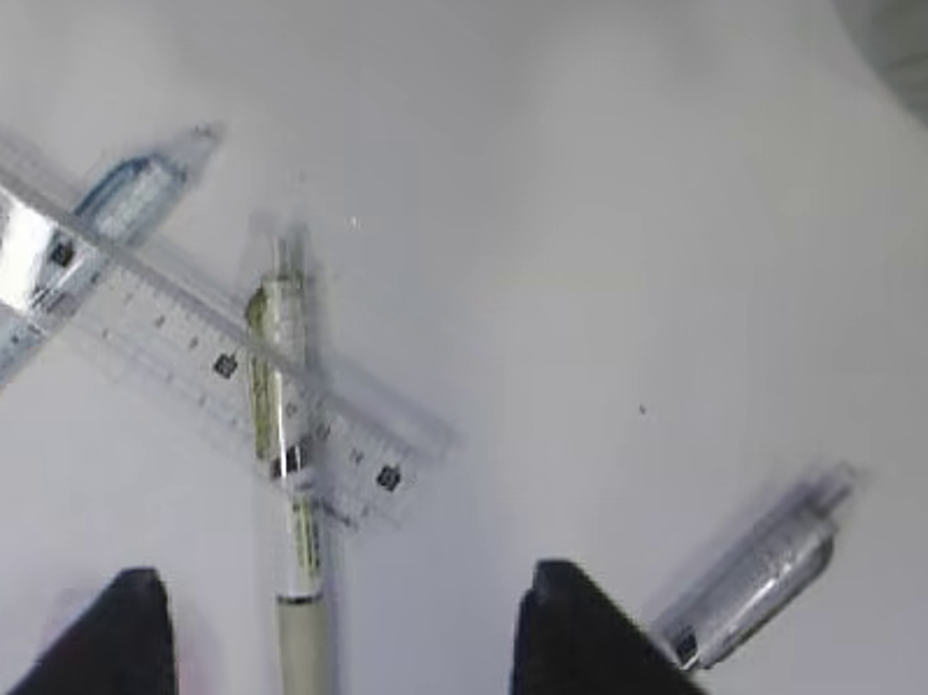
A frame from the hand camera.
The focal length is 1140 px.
> Is it a move to the right to line the TCP up with the grey pen at pixel (787, 552)? (yes/no)
Yes.
> From the camera, how far is the grey pen at pixel (787, 552) (centimeters)?
27.9
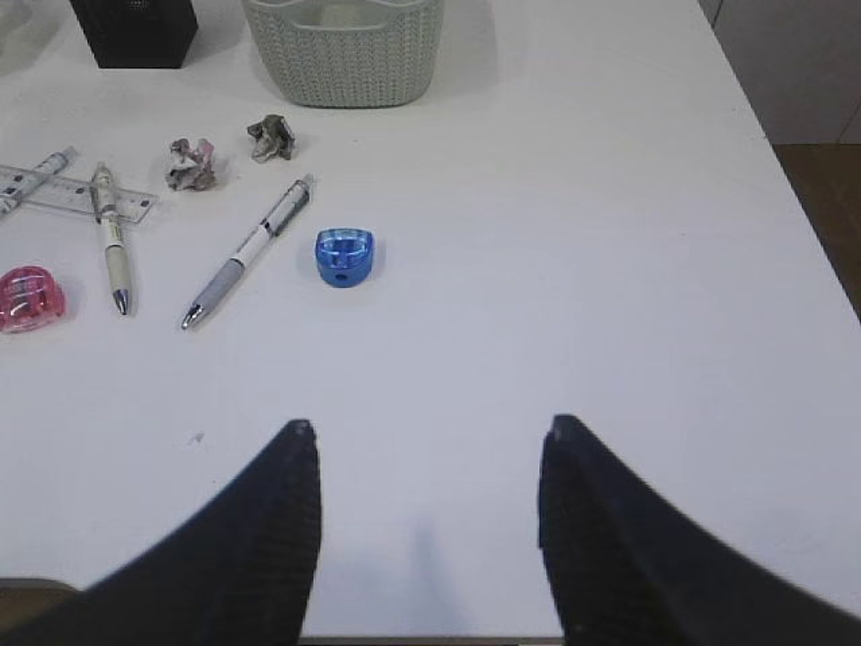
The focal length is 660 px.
> Is it a move to the right to line the TCP up with the blue sharpener at pixel (345, 249)? (yes/no)
No.
> From the camera, how far is the blue sharpener at pixel (345, 249) (centimeters)?
42.5
